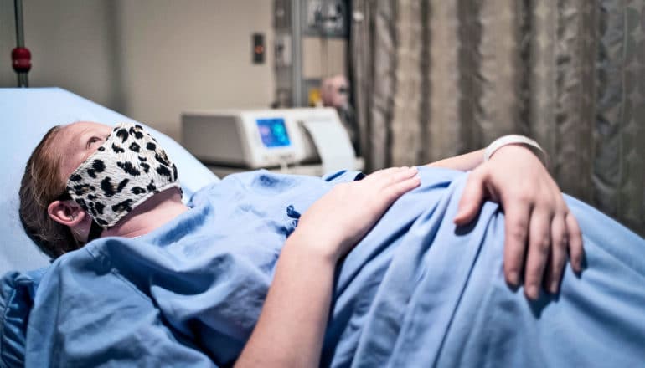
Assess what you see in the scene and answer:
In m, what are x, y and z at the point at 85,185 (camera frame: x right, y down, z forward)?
(-0.41, 0.00, 1.05)

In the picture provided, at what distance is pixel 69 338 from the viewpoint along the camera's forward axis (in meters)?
0.77

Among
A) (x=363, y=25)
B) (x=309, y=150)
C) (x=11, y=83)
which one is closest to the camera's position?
(x=11, y=83)

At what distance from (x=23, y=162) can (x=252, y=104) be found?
1360mm

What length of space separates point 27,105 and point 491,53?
161 centimetres

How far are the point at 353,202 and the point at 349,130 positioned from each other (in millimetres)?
1846

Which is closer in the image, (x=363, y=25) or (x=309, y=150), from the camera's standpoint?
(x=309, y=150)

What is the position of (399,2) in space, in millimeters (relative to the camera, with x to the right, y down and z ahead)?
(316, -748, 2498)

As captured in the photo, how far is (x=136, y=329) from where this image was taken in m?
0.78

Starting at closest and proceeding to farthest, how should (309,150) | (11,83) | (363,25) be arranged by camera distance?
(11,83), (309,150), (363,25)

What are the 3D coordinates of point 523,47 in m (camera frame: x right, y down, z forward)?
(0.74, -0.50, 2.22)

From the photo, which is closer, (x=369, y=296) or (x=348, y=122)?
(x=369, y=296)

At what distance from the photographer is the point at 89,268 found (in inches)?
32.6

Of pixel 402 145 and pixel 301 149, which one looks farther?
pixel 402 145

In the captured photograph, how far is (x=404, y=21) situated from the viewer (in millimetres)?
2492

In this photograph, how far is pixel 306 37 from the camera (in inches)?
103

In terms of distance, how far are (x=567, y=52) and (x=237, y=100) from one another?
4.18ft

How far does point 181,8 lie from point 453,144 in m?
1.17

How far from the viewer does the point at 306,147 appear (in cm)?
218

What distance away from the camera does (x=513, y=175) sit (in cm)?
79

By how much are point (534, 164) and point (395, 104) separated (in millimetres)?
1747

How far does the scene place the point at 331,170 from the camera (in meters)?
2.15

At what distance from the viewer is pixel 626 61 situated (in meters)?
1.94
